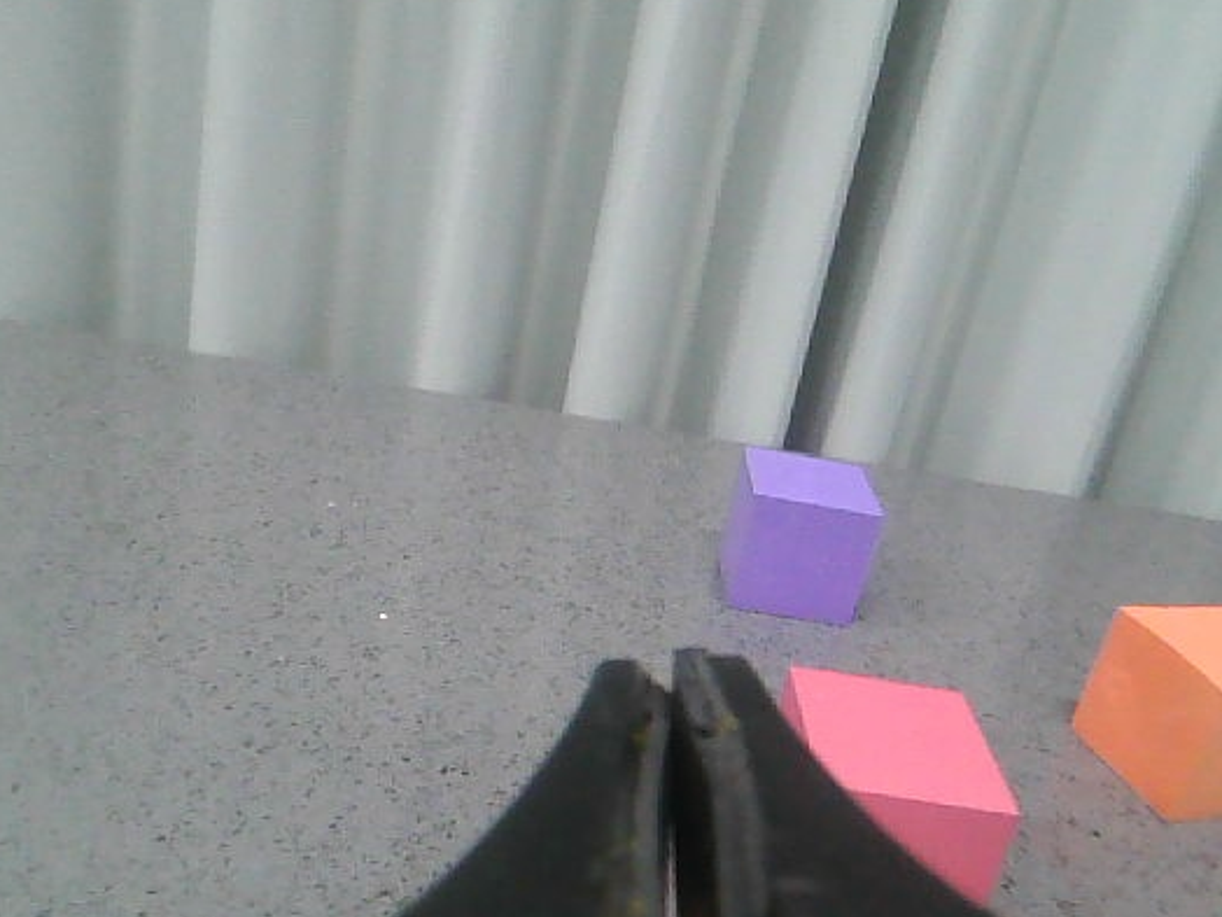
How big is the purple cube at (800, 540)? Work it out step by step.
True span: about 7.7 cm
Edges: (786, 615), (817, 459)
Apparent span = sqrt((817 - 786)^2 + (615 - 459)^2) = 159 px
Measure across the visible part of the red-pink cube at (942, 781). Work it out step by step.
True span: about 7.4 cm
Edges: (833, 672), (1008, 847)
Apparent span = sqrt((1008 - 833)^2 + (847 - 672)^2) = 247 px
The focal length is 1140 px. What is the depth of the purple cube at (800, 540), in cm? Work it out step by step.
Depth = focal length * true span / apparent span = 1140 * 7.7 / 159 = 55.2 cm
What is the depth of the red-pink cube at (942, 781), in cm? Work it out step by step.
Depth = focal length * true span / apparent span = 1140 * 7.4 / 247 = 34.2 cm
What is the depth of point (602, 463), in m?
0.66
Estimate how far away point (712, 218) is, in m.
0.72
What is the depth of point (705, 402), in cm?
76.3
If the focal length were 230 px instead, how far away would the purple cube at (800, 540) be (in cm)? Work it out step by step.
Depth = focal length * true span / apparent span = 230 * 7.7 / 159 = 11.1 cm
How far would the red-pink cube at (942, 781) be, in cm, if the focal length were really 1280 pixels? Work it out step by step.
Depth = focal length * true span / apparent span = 1280 * 7.4 / 247 = 38.3 cm
